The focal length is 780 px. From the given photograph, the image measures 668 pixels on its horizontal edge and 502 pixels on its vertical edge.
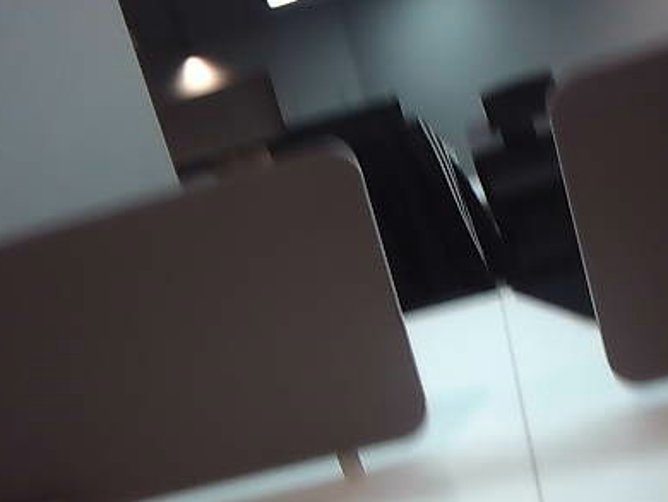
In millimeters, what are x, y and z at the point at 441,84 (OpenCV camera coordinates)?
(740, -1143, 5399)

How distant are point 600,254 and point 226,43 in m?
4.862

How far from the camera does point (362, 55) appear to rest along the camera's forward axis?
5466 mm

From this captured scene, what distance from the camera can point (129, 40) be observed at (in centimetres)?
273.5

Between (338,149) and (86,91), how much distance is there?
2079 mm

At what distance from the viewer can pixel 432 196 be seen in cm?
280.1

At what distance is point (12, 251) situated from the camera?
2.830 ft

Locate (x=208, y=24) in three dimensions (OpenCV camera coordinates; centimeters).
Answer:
(-81.2, -146.9, 527.2)

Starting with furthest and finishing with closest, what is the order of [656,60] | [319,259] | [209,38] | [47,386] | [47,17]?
[209,38], [47,17], [47,386], [319,259], [656,60]

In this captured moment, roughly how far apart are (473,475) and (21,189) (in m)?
2.186

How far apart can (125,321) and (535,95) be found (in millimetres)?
2385

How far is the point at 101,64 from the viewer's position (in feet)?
8.835

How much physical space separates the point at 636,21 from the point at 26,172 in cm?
401.9

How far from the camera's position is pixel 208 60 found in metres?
5.256

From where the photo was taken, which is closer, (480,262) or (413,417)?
(413,417)

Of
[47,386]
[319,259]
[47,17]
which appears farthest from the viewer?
[47,17]

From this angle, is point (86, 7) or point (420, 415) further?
point (86, 7)

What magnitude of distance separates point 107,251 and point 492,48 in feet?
15.849

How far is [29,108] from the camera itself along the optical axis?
2.592m

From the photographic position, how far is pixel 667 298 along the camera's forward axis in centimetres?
77.3

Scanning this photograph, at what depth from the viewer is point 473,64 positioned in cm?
533.7

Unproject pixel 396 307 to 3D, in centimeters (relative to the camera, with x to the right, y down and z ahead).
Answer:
(6.7, 6.0, 82.5)

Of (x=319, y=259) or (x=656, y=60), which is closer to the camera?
(x=656, y=60)
